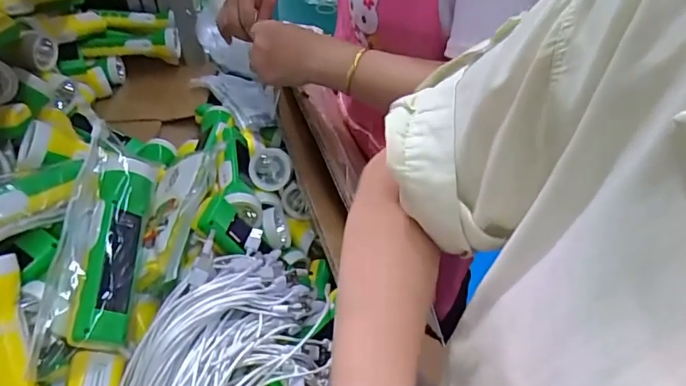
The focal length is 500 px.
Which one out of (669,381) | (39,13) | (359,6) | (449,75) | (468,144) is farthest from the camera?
(39,13)

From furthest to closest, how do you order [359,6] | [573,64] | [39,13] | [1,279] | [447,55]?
1. [39,13]
2. [359,6]
3. [447,55]
4. [1,279]
5. [573,64]

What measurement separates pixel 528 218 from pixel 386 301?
0.419 feet

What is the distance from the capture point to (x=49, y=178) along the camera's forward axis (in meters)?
0.448

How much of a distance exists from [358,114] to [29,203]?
0.438 metres

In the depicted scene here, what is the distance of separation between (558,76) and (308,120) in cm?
43.4

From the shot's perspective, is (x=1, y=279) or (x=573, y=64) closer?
(x=573, y=64)

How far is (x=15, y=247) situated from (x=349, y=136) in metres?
0.454

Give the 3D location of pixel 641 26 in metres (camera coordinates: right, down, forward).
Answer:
(0.117, -0.065, 0.196)

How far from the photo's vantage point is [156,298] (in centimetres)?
46.4

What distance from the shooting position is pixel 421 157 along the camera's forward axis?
0.300 m

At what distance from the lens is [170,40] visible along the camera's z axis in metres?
0.894

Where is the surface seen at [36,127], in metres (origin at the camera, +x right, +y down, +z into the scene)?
(-0.311, -0.067, 0.506)

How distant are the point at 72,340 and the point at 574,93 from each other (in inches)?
15.77

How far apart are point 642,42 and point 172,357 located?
38.1 cm

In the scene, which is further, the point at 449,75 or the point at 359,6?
the point at 359,6

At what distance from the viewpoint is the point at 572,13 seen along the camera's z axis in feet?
0.739

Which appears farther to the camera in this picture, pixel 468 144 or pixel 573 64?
pixel 468 144

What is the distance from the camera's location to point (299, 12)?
3.656 ft

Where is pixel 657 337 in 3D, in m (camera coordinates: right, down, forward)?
(0.120, 0.055, 0.190)

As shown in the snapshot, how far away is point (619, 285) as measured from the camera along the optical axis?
20.1 centimetres

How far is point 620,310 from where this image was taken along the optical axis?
0.656ft

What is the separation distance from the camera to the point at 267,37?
0.558m
